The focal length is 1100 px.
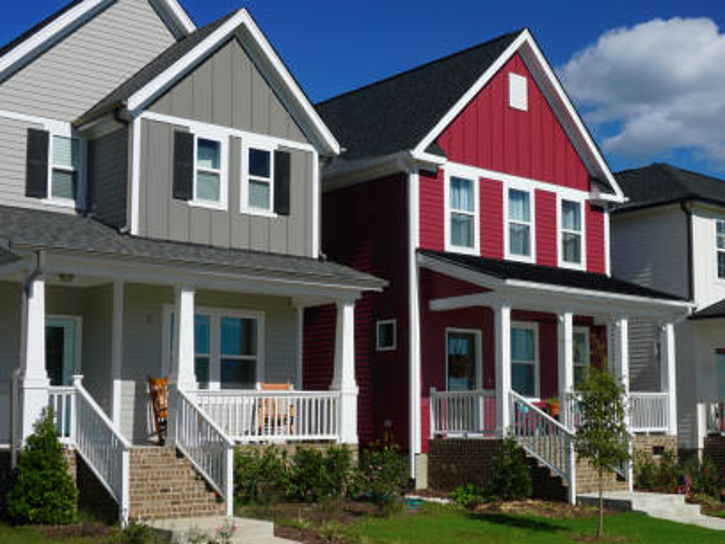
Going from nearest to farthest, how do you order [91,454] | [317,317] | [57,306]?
[91,454]
[57,306]
[317,317]

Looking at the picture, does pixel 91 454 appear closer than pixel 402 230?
Yes

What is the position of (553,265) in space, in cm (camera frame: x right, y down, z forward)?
(455, -15, 2599)

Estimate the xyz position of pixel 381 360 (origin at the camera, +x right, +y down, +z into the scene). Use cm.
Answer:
(41, 190, 2376)

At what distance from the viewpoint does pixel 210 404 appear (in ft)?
63.3

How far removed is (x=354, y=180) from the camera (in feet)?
81.4

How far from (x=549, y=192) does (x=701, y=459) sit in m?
7.46

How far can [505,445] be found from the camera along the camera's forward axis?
20.5 meters

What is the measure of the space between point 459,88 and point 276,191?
5.36 metres

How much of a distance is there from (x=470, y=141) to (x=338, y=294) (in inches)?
240

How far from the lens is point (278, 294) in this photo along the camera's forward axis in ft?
66.3

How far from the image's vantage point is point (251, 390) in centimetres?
2074

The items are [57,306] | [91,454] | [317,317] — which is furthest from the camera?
[317,317]

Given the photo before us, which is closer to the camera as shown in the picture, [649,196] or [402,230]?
[402,230]

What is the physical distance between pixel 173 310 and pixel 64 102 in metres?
4.49

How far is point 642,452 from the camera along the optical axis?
2187cm

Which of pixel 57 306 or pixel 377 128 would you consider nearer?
pixel 57 306

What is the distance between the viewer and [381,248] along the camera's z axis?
24.0 m

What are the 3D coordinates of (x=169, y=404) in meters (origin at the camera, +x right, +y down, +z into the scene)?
(-3.16, 2.18, 18.28)

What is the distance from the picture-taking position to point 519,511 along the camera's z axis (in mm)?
18716

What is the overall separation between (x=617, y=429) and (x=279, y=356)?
801 cm

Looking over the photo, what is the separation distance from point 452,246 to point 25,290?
396 inches

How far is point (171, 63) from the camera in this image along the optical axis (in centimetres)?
2101
